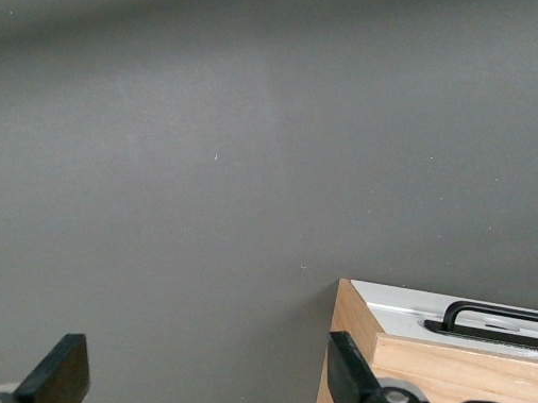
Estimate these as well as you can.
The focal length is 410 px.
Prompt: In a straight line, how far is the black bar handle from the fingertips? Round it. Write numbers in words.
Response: thirty-eight centimetres

